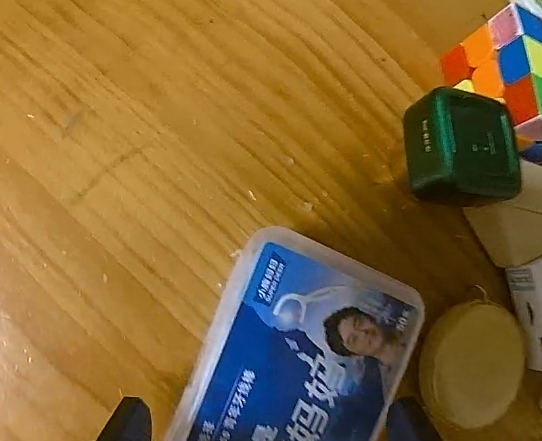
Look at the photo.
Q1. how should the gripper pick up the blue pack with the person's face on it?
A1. grip it gently by its sides so the packaging doesn't get squashed.

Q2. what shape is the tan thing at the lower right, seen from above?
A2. round, like a disc

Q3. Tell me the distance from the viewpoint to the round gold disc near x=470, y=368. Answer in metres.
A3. approx. 0.139 meters

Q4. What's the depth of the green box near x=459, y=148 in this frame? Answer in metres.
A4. approx. 0.123 meters

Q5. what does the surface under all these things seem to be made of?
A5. it looks like wood, with the grain showing.

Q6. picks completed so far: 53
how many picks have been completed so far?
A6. 53 picks

